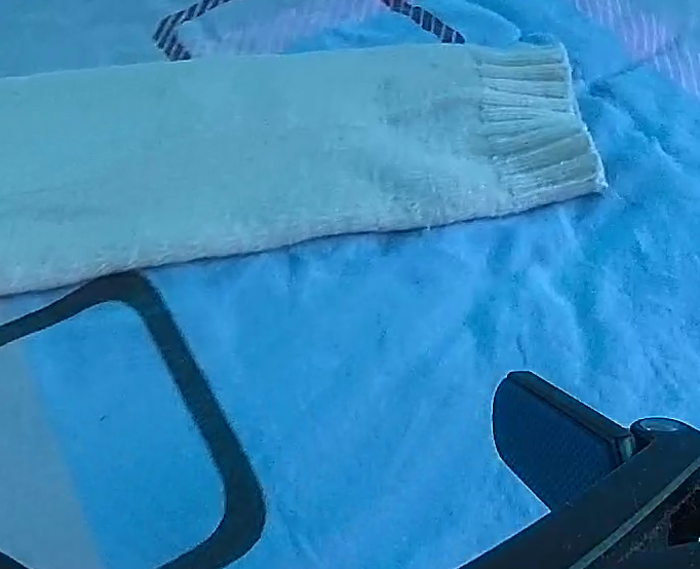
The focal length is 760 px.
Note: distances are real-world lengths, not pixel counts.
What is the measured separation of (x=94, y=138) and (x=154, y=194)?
0.04 metres

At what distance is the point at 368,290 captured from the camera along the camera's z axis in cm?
24.0

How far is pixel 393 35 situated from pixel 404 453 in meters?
0.18

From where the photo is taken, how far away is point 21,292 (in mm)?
246

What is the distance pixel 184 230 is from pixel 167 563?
114 millimetres

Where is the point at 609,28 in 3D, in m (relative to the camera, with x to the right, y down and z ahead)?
(0.115, -0.106, 0.305)

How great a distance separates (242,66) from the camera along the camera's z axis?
30.4cm

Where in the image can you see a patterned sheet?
(605,326)

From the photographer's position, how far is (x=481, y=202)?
0.25 metres

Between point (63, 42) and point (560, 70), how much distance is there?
0.731ft

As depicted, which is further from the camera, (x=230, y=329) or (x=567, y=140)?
(x=567, y=140)

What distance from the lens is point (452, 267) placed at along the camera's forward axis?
0.798 feet

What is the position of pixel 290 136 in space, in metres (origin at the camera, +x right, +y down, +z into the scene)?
(-0.021, -0.054, 0.278)

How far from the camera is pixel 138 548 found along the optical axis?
194mm

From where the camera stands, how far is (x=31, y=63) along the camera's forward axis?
0.32 metres

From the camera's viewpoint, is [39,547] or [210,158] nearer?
[39,547]

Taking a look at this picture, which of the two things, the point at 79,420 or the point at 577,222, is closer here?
the point at 79,420

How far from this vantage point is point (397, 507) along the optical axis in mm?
199
